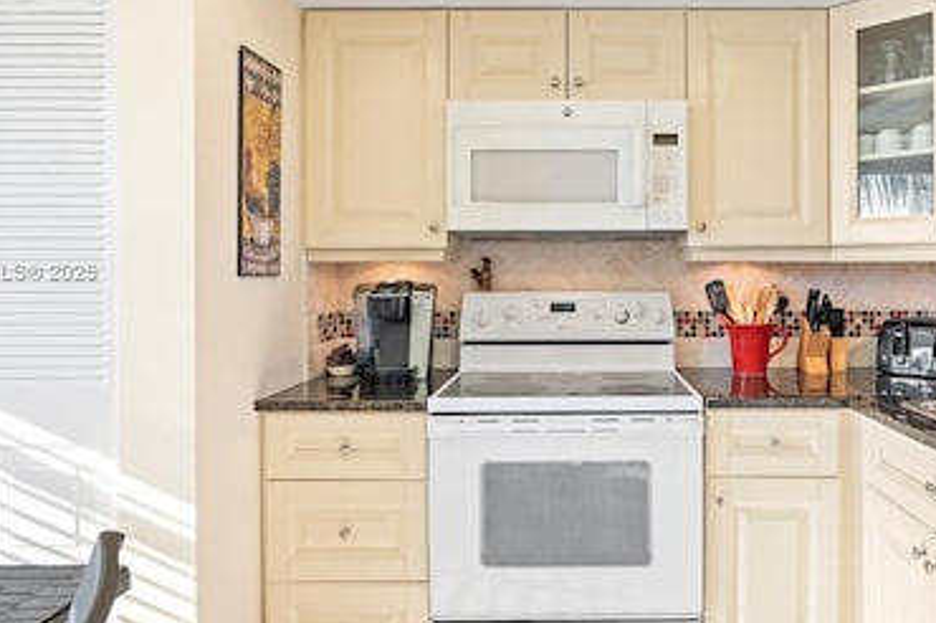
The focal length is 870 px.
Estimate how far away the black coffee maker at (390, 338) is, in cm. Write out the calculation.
Endpoints: (394, 281), (394, 382)
Real size: about 33.6 cm
Apparent size = 382 - 281 = 101 px
Depth = focal length * real size / apparent size = 870 * 33.6 / 101 = 289.4 cm
